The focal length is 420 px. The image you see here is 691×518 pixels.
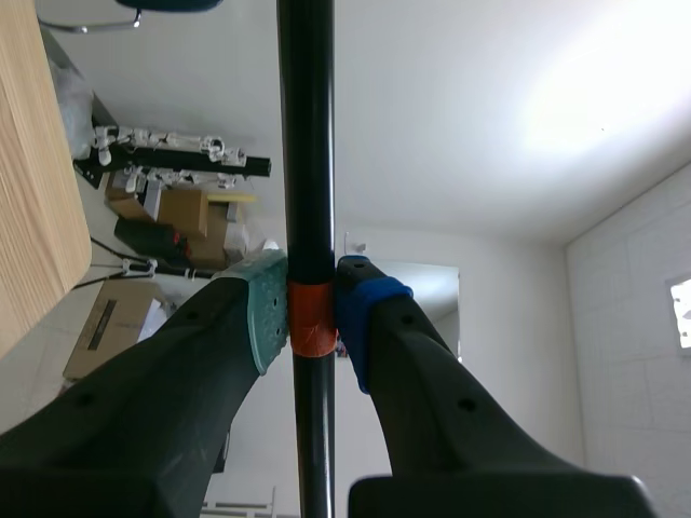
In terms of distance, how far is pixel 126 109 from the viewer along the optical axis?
5.774 ft

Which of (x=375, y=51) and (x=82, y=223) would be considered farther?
(x=375, y=51)

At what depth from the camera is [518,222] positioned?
2430 millimetres

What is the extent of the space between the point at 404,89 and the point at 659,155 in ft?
3.74

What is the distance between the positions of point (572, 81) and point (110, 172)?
6.229 ft

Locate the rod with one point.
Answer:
(305, 130)

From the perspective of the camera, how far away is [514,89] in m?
1.49

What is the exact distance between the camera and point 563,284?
102.21 inches

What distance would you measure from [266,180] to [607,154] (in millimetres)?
1601

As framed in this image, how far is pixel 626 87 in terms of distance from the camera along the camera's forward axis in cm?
143.1

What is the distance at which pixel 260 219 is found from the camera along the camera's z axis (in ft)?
8.59

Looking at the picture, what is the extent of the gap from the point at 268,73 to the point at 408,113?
0.55 meters

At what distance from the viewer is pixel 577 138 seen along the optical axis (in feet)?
5.58

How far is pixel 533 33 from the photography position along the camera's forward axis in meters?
1.28

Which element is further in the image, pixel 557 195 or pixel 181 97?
pixel 557 195

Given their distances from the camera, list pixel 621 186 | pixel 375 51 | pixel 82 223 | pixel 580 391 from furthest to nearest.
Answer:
pixel 580 391 → pixel 621 186 → pixel 375 51 → pixel 82 223

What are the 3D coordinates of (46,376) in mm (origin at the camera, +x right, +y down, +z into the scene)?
(-1192, 468, 1627)

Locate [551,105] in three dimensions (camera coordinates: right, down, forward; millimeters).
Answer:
(733, -558, 1543)
